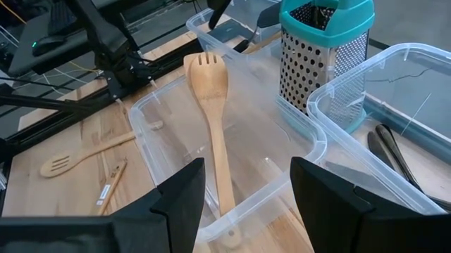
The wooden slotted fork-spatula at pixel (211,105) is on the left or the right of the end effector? left
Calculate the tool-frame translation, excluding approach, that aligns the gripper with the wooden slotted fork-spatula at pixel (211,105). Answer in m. 0.040 left, 0.039 down
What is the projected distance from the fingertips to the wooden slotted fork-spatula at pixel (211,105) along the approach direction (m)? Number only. 0.250
